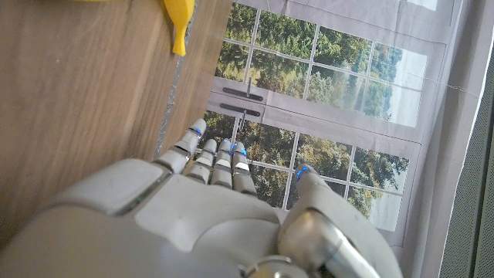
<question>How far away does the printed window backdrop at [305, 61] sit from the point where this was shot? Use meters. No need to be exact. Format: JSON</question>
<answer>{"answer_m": 0.55}</answer>
